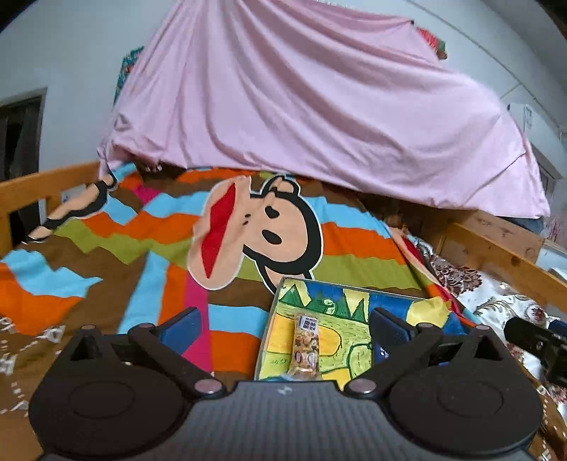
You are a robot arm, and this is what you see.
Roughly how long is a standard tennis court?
A standard tennis court is about 23.8 metres (78 feet) long.
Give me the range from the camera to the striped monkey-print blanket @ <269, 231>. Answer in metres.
0.571m.
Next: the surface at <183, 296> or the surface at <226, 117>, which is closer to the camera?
The surface at <183, 296>.
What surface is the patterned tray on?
It is on a colourful striped blanket spread over what looks like a bed.
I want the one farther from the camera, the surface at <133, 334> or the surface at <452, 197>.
The surface at <452, 197>.
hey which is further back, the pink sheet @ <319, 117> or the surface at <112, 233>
The pink sheet @ <319, 117>.
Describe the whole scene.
A colourful striped blanket with a cartoon animal face covers a bed, and a pink cloth hangs over something behind it. A shallow, brightly patterned box or tray sits on the blanket with a small brown patterned item in it. Black gripper parts fill the bottom of the view.
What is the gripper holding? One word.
Nothing
